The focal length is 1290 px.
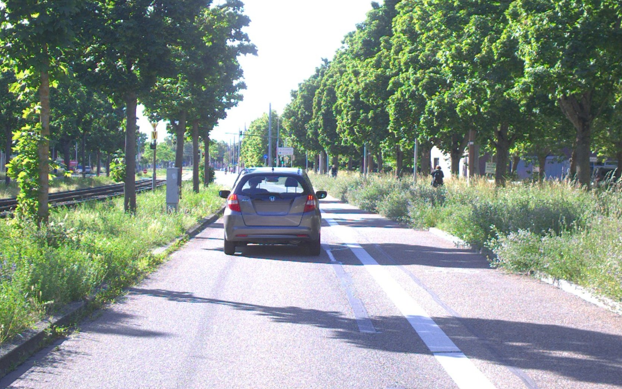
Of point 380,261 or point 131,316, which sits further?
point 380,261

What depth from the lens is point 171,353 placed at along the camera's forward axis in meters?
10.7

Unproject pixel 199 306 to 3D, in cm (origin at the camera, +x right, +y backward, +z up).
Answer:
(-121, -1403, -121)

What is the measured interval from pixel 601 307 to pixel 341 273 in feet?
17.2

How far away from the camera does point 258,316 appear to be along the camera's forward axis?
13.3 metres

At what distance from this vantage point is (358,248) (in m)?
24.4

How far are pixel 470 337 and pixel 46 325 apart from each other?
12.5ft

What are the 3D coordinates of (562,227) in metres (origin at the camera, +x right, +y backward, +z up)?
(3.65, -18.74, -0.48)

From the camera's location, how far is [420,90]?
54328 millimetres

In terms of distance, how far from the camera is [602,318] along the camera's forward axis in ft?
43.7

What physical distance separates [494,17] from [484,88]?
7.46ft

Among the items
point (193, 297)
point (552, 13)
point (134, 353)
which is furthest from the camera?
point (552, 13)

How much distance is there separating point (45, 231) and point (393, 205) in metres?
24.4

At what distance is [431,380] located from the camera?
9475mm

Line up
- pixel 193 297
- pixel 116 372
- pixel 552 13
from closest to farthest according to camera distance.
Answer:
pixel 116 372 < pixel 193 297 < pixel 552 13

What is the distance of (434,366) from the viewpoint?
1004cm

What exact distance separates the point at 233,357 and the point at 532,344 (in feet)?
8.75

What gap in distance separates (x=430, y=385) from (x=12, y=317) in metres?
3.63

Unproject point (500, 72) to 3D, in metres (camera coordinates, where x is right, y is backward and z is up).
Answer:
(6.07, -41.23, 3.88)

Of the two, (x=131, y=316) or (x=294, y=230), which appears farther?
(x=294, y=230)

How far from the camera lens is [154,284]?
16.3 meters

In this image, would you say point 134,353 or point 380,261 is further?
point 380,261

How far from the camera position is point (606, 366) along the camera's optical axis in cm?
1002
